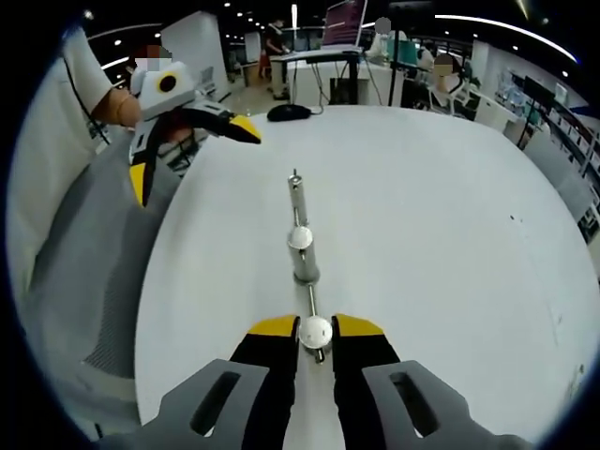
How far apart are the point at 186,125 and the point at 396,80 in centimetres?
206.8

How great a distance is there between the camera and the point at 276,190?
0.27 meters

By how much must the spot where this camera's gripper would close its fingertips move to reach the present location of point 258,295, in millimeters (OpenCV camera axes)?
(-53, 2, 52)

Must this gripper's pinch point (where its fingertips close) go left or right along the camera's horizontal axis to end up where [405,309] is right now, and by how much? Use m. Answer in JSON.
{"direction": "right", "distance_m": 0.085}

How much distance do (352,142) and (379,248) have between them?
237 millimetres

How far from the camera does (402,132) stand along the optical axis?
38.1 centimetres

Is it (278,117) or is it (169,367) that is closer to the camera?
(169,367)

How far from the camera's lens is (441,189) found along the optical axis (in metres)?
0.26

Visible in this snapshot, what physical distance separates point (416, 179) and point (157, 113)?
0.38 meters

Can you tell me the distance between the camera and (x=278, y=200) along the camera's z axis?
0.842ft

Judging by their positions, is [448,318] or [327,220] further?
[327,220]

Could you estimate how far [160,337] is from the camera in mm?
144

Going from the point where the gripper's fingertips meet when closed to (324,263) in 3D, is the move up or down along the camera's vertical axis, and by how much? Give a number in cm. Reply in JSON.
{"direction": "up", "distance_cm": 2.7}

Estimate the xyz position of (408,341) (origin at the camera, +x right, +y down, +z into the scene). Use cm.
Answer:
(8.7, 10.0, 14.0)

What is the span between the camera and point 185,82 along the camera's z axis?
0.507ft

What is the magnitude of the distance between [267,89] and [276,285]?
4796 mm

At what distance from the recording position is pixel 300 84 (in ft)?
5.25

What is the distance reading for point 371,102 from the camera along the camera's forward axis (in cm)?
166.1

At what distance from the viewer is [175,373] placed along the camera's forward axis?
0.399 ft

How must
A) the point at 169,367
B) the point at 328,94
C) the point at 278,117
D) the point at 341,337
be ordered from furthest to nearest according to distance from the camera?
1. the point at 328,94
2. the point at 278,117
3. the point at 169,367
4. the point at 341,337

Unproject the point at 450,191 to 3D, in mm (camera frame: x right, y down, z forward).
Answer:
(223, -59, 255)

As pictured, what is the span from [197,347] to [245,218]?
162mm

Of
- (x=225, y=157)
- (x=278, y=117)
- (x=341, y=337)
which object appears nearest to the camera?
(x=341, y=337)

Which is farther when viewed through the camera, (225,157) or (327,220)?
(225,157)

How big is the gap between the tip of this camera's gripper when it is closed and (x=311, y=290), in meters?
0.05

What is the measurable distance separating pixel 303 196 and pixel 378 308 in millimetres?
129

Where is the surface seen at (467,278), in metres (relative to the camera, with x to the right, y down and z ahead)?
(0.178, 0.057, 0.168)
